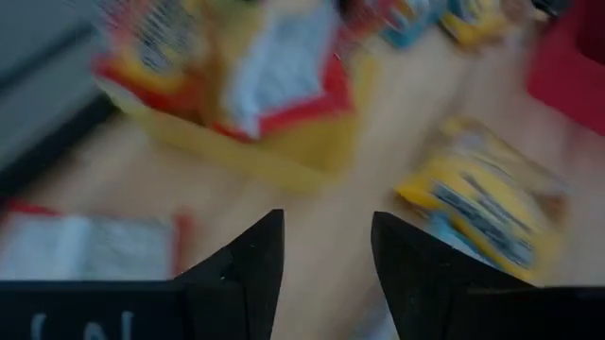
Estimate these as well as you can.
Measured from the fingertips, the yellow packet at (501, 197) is 21.0 centimetres away.
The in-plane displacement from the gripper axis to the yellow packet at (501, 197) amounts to 15.3 centimetres to the right and 5.0 centimetres down.
